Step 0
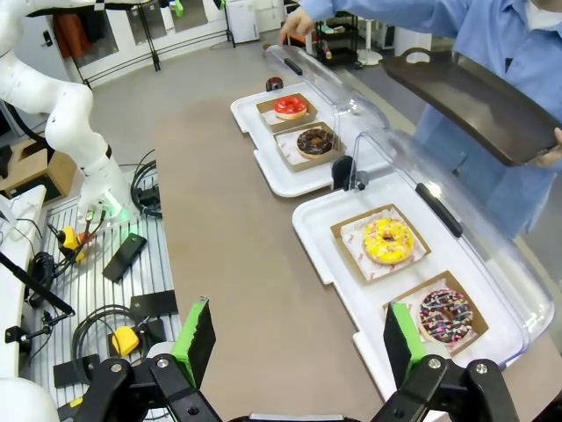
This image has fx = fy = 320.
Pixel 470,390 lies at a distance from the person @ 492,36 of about 61.2 centimetres.
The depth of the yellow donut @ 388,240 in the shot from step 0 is 55.7 centimetres.
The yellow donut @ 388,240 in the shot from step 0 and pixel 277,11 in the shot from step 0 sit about 404.6 centimetres from each other.
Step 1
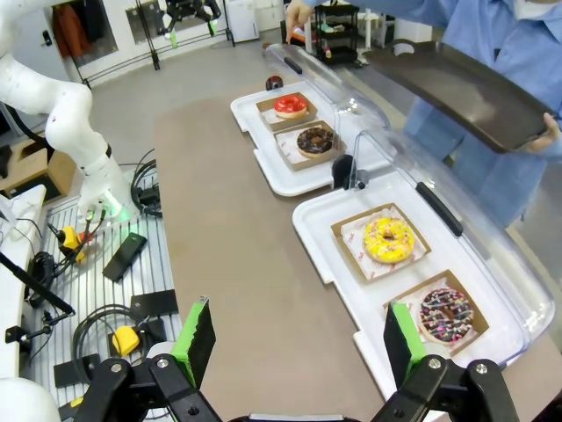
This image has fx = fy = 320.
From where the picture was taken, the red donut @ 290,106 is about 85.4 centimetres away.
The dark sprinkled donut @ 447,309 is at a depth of 44.2 centimetres.
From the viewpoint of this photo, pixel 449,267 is 52.3 centimetres away.
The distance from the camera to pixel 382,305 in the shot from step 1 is 49.7 centimetres.
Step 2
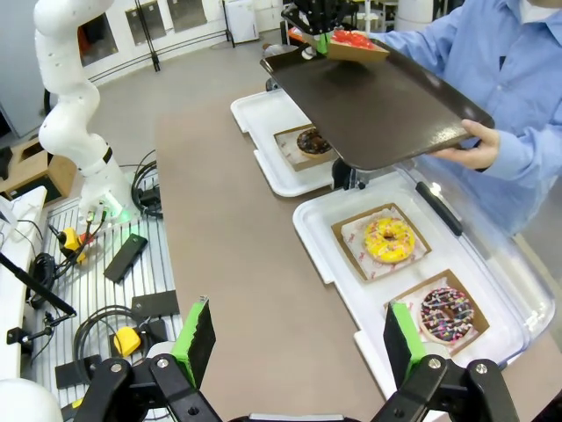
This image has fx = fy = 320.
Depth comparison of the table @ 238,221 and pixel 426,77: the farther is the table @ 238,221.
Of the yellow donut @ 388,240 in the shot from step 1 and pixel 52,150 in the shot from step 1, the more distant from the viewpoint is pixel 52,150 in the shot from step 1.
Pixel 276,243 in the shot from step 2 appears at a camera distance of 61.1 centimetres.
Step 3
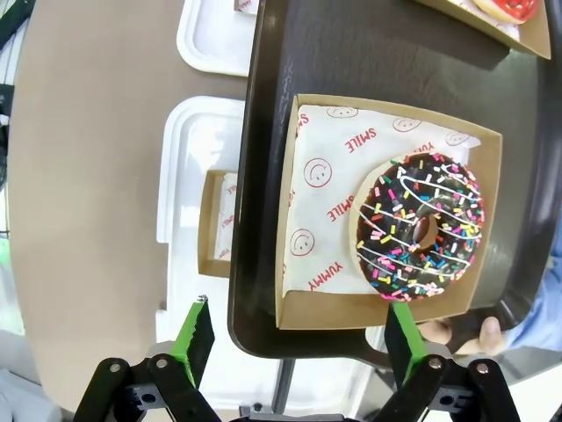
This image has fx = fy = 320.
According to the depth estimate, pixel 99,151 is 35.6 centimetres from the camera.
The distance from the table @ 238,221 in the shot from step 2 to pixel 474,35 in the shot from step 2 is 64.0 centimetres.
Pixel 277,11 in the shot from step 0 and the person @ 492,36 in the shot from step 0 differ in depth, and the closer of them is the person @ 492,36 in the shot from step 0.
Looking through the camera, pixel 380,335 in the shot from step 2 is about 46.4 centimetres away.
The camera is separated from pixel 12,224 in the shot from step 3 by 35.4 centimetres.
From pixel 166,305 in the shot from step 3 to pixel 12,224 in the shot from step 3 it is 27.3 centimetres.
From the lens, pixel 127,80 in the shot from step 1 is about 330.4 centimetres away.
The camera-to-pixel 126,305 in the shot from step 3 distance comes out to 41.2 centimetres.
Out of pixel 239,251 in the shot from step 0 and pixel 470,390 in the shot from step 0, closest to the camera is pixel 470,390 in the shot from step 0.
